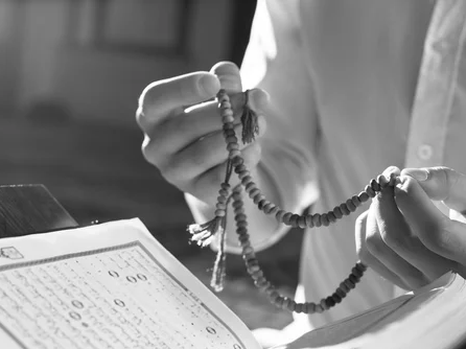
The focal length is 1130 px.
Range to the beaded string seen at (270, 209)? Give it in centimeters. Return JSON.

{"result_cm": 71.9}

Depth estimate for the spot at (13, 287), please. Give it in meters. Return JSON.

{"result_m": 0.576}

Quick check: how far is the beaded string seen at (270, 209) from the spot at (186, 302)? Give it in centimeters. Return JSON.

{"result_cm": 10.9}

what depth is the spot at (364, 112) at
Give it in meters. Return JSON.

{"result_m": 0.879}

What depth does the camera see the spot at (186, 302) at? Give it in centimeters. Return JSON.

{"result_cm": 63.8}

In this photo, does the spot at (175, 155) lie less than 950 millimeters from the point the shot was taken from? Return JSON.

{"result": true}

